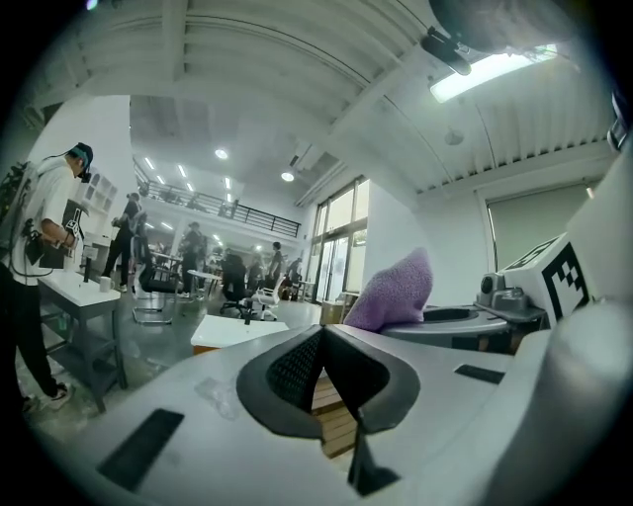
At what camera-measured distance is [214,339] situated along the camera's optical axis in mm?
606

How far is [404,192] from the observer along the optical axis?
2143 mm

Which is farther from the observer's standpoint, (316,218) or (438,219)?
(316,218)

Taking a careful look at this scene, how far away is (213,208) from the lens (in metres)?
5.059

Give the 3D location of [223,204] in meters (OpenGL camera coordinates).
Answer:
(-3.913, 1.927, -5.229)

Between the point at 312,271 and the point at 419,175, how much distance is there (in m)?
4.642

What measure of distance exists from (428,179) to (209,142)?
6.381m

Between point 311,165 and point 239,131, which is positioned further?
point 311,165

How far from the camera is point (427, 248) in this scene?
82.74 inches

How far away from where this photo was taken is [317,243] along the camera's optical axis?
579.5cm

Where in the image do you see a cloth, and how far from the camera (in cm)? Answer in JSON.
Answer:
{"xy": [396, 289], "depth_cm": 10.9}

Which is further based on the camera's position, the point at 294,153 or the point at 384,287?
the point at 294,153

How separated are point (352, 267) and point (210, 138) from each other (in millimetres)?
6261

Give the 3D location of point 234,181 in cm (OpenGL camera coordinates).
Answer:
(-345.8, 286.4, -522.7)

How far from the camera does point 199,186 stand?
4618 millimetres

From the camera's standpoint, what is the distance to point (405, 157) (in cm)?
163.2

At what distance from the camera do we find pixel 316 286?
17.213 ft

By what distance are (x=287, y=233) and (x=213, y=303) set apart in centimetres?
411.8
